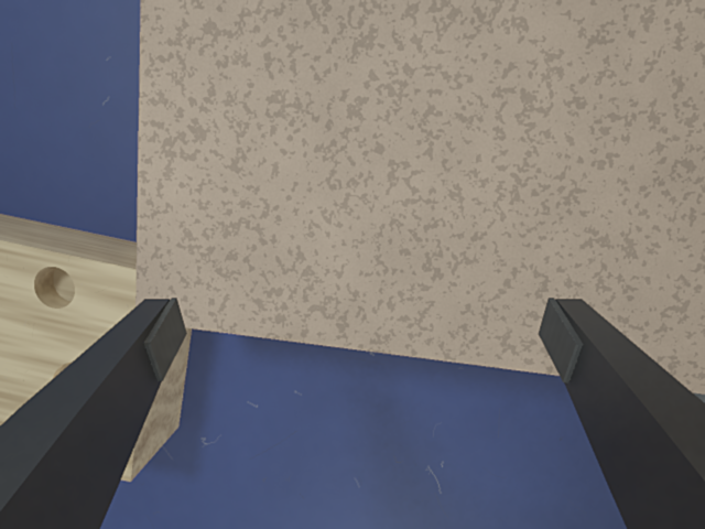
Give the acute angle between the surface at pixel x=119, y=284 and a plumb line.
90 degrees
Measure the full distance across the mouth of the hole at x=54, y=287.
0.021 m
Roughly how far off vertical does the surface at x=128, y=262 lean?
2 degrees
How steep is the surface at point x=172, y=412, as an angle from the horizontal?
90 degrees
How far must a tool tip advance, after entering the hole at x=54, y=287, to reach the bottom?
0.012 m
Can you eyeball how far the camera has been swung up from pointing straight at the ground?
11 degrees
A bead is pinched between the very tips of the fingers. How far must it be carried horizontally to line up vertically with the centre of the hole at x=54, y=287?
0.153 m
